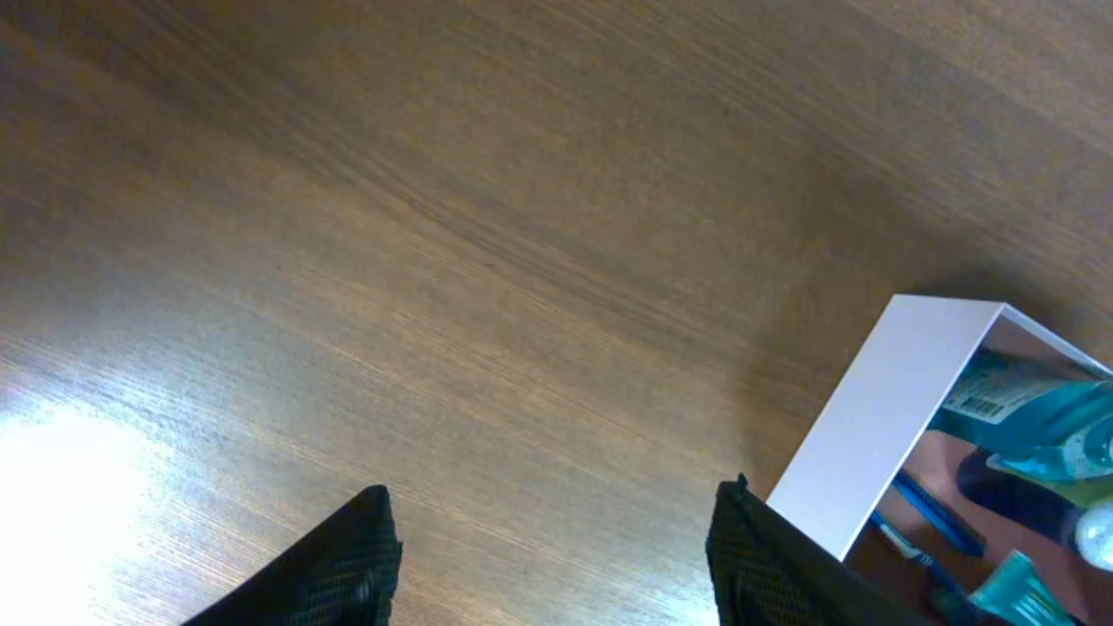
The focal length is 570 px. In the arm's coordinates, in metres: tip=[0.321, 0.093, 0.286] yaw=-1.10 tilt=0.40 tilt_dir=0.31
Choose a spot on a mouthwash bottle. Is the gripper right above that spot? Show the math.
Mouthwash bottle: pixel (1026, 411)
Spot straight below the gripper: (527, 337)
Error right in the image ≈ 0.273 m
Error up in the image ≈ -0.031 m
Image right, in the arm's axes = (cos(yaw), sin(yaw)) = (cos(-1.10), sin(-1.10)) = (0.454, -0.891)
Image up, in the arm's axes = (-sin(yaw), cos(yaw)) = (0.891, 0.454)
Move = error right × image right + error up × image up = 0.273 × (0.454, -0.891) + (-0.031) × (0.891, 0.454) = (0.096, -0.257) m
Target = tip + move = (0.321, 0.093) + (0.096, -0.257) = (0.417, -0.164) m
Length of the move = √(0.096² + (-0.257)²) = 0.274 m
Lined up (within 0.02 m)? 0.274 ≥ 0.02, so no
